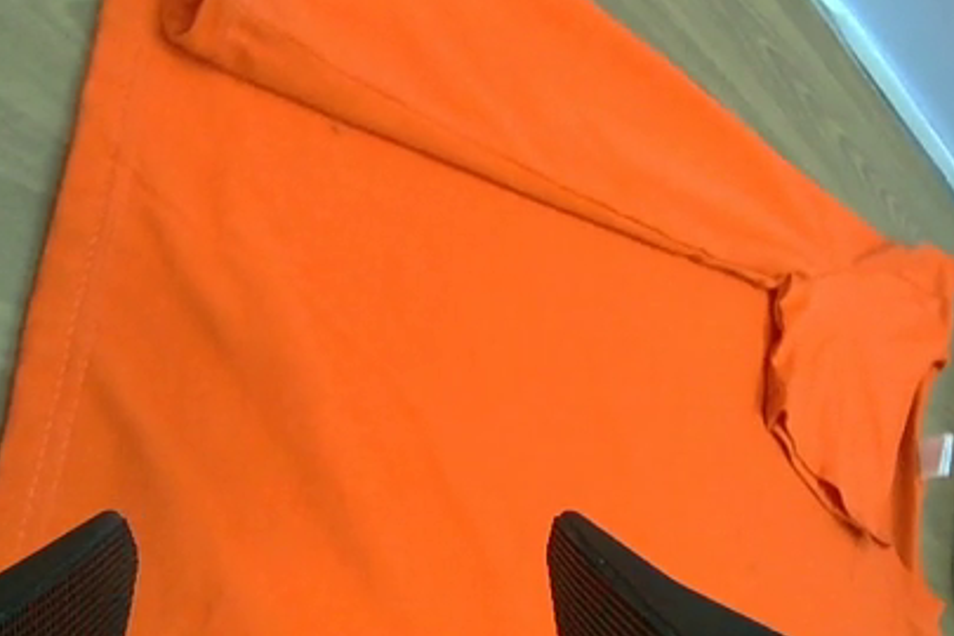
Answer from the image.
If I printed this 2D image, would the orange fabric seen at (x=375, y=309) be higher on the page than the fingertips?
Yes.
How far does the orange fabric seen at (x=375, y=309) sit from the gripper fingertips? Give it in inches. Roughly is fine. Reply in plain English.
The gap between the jaw tips and the orange fabric is about 8 inches.
